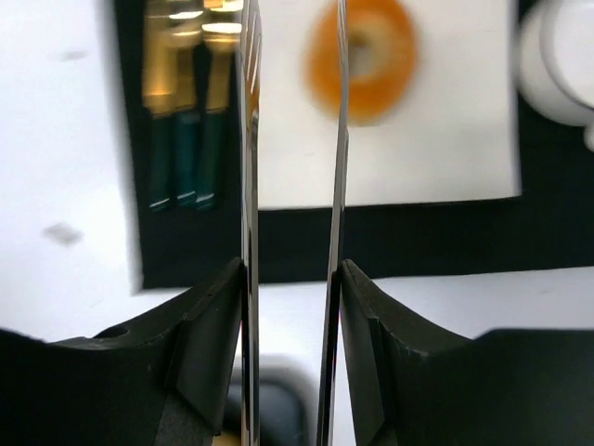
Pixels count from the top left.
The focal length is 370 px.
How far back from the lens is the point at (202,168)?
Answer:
Roughly 313 millimetres from the viewpoint.
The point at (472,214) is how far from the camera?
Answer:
292 millimetres from the camera.
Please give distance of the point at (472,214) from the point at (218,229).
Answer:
roughly 213 millimetres
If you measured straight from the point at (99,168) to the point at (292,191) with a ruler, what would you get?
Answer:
Just about 189 millimetres.
